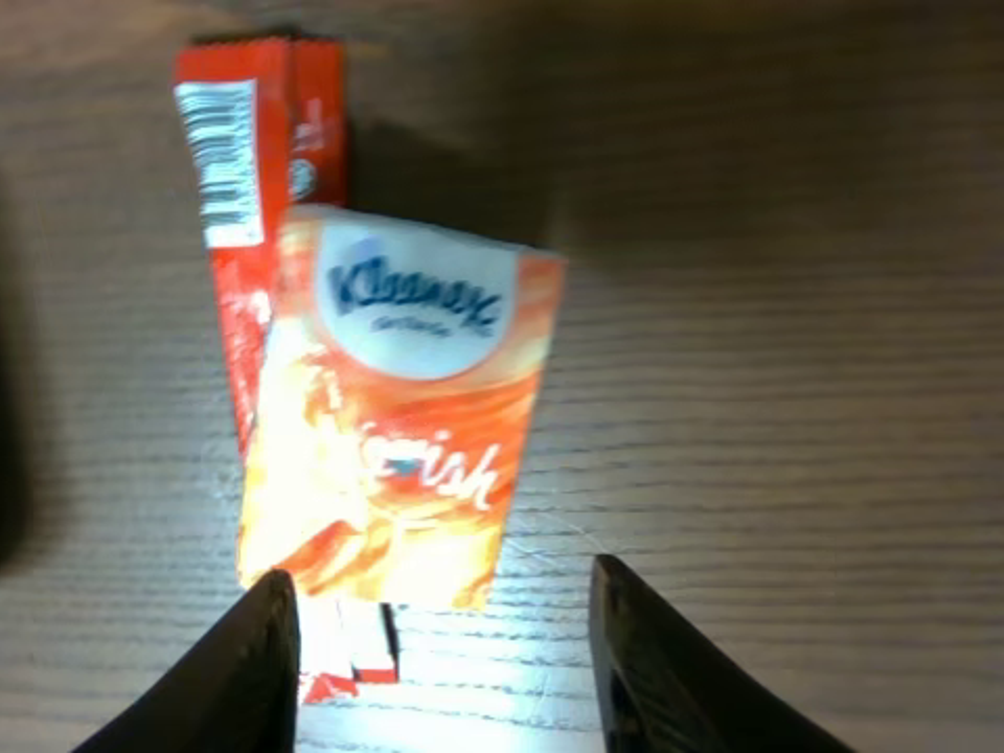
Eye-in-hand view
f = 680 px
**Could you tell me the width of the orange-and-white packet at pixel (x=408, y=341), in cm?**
4.6

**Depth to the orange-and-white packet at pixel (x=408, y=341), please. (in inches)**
4.4

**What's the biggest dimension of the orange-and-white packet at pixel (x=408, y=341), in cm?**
6.8

